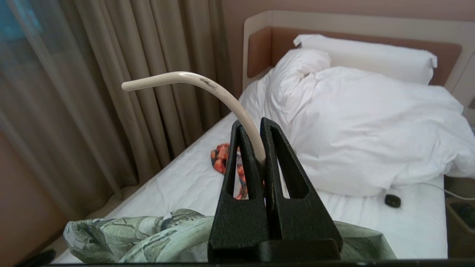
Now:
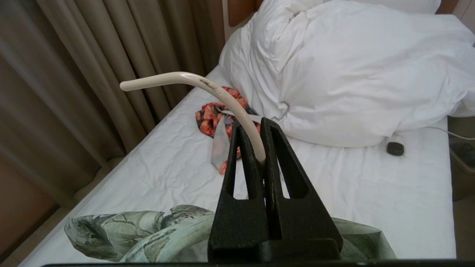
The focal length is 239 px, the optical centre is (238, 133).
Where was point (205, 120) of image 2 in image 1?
[219, 158]
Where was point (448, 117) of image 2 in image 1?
[444, 176]
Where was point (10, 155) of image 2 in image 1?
[39, 173]
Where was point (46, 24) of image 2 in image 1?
[94, 64]
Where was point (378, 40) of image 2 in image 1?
[376, 103]
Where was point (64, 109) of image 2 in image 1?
[92, 136]
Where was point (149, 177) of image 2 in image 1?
[163, 206]
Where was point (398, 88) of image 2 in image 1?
[394, 145]
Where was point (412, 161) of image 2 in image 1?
[408, 214]
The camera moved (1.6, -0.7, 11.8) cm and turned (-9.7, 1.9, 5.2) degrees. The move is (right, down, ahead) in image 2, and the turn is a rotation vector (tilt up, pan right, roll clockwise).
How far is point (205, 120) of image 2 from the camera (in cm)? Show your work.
Match in image 1: (219, 158)
Lens distortion: small
Without the rotation = (219, 158) rotated by (9.7, -1.9, -5.2) degrees = (212, 119)
Shift in x = 212 - 205 = 7 px, too small to triangulate
Depth by eye ~ 109.2 cm
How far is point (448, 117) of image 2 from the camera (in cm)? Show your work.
Match in image 1: (444, 176)
Lens distortion: small
Without the rotation = (444, 176) rotated by (9.7, -1.9, -5.2) degrees = (430, 117)
Shift in x = 430 - 448 = -18 px
Pixels from centre = 430 - 238 = 192 px
Depth = (focal length * move right - pixels from centre * move ahead) / shift = (239 * 1.6 - 192 * 11.8) / (-18) = (382.4 - 2265.6) / (-18) = -1883.2 / (-18) = 104.6 cm
